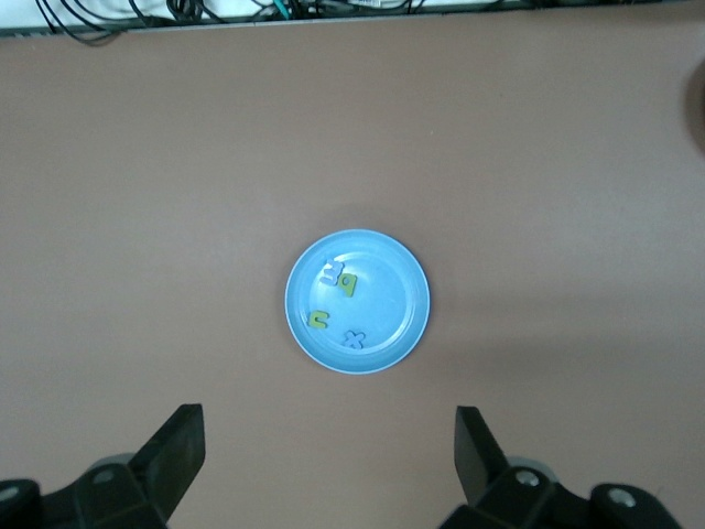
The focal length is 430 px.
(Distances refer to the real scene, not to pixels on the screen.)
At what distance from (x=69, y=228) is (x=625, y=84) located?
833mm

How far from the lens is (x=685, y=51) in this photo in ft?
1.945

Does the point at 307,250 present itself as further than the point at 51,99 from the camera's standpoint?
No

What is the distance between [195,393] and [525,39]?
70.1cm

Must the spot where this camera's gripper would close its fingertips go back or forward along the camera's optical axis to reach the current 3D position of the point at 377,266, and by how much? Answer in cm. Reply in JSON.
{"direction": "forward", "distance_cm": 44.4}

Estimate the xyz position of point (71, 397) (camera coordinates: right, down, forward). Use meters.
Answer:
(-0.428, 0.192, 0.635)

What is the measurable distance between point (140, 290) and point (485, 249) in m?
0.507

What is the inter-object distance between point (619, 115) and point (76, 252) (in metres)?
0.814

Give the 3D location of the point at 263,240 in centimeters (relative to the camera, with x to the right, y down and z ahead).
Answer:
(-13.4, -4.1, 62.0)

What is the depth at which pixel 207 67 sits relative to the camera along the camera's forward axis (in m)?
0.623

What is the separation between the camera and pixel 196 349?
0.626 metres

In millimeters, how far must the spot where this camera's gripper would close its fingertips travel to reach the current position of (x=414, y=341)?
432

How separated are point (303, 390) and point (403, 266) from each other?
9.10 inches

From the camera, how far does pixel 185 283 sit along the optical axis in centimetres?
62.6

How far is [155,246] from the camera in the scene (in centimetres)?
62.8

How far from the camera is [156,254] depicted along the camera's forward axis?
2.059 feet

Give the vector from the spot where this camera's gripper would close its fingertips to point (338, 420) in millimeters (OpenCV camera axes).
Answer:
(-15, 157, 453)

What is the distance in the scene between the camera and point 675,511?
0.596 m

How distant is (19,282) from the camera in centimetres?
63.7

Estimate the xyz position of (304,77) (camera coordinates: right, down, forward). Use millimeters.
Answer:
(-74, -277, 616)

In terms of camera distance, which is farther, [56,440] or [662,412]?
[56,440]

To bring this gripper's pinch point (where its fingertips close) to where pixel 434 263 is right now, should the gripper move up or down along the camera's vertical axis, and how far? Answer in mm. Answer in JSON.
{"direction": "up", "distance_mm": 70}

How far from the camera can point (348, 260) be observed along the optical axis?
61.0cm

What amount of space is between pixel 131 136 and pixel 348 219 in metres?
0.346
